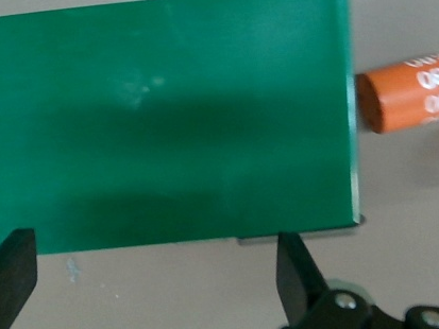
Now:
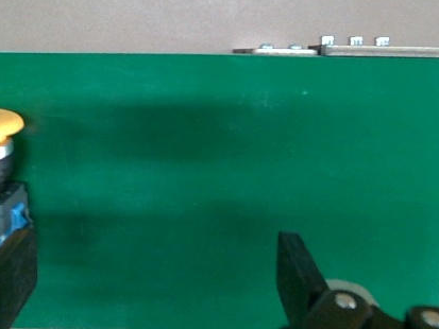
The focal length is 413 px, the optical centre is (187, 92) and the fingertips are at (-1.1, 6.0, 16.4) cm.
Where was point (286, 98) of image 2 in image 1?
[179, 33]
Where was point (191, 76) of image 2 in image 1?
[87, 25]
